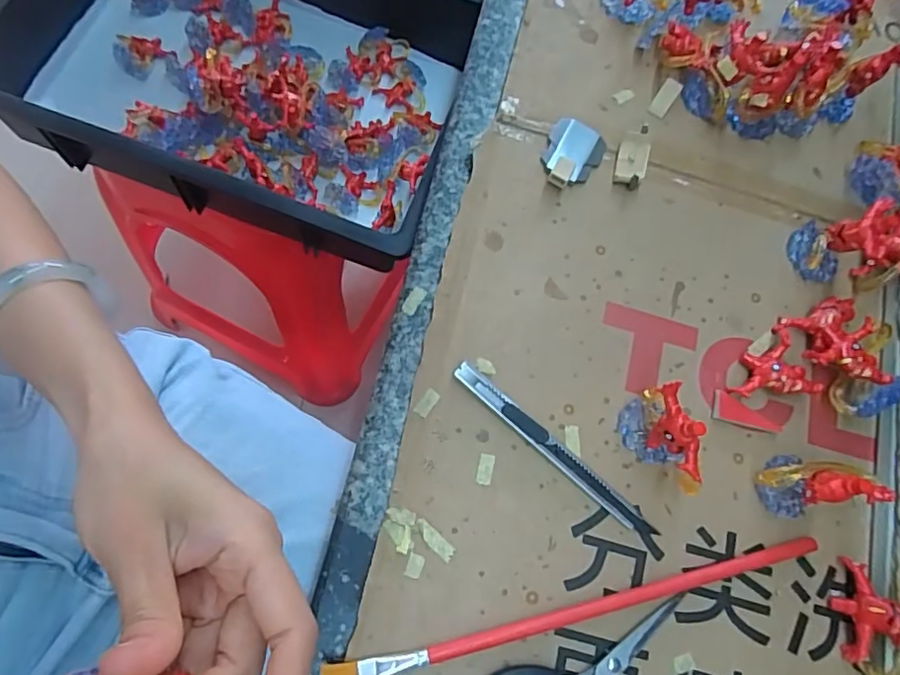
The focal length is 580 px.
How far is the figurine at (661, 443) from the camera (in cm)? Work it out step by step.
Edges: (680, 383), (680, 481)
Physical size ≈ 5.0 cm
Size in pixels = 481 − 383 = 98 px
Distance = focal length × physical size / size in pixels = 580 × 5.0 / 98 = 29.6 cm
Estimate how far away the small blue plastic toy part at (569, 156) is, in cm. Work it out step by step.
Edges: (571, 118), (571, 185)
Physical size ≈ 4.1 cm
Size in pixels = 185 − 118 = 67 px
Distance = focal length × physical size / size in pixels = 580 × 4.1 / 67 = 35.5 cm
